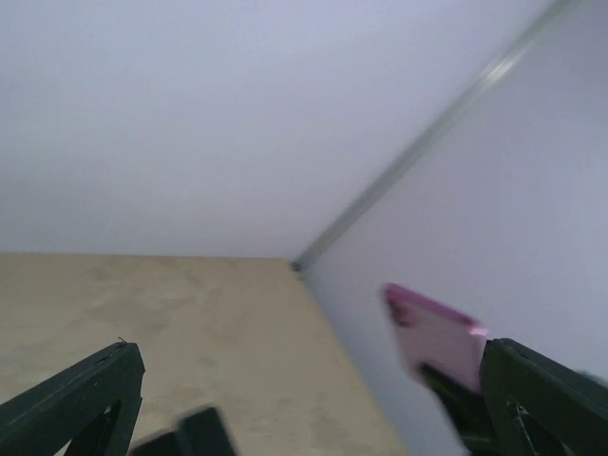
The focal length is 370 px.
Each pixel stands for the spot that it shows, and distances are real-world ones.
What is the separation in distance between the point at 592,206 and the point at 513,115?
238mm

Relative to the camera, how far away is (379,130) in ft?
2.53

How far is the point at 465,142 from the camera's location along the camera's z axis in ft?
2.71

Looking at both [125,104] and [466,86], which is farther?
[466,86]

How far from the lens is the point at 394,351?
884mm

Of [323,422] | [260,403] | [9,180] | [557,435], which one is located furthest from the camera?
[323,422]

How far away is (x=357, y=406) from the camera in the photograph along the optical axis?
30.72 inches

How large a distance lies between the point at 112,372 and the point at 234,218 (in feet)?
2.20

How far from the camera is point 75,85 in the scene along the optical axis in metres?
0.40

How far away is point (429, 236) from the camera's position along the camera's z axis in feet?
2.82

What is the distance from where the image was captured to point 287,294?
2.934 ft

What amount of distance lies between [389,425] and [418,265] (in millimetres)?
357

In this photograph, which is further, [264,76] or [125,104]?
[264,76]

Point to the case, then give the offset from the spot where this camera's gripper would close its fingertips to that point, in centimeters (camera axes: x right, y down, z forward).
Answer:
[432, 336], offset (8.6, 4.0, 15.7)

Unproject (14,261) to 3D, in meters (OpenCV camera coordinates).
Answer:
(-0.404, 0.045, 0.511)

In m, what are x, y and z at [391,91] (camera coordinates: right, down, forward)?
(0.161, -0.257, 0.690)

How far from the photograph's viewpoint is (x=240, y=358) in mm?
661

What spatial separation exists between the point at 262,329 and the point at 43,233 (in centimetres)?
41.8
